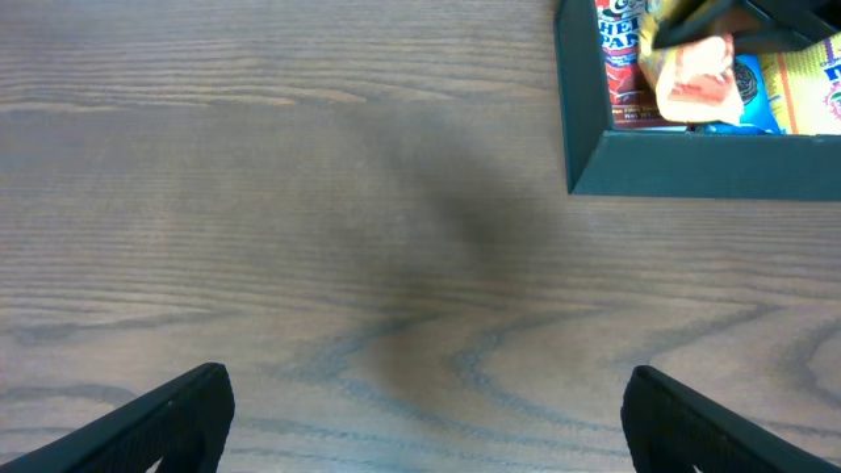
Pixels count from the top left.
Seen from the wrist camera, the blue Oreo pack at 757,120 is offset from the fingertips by 20.4 cm right.
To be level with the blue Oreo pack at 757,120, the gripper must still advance 19.3 cm.
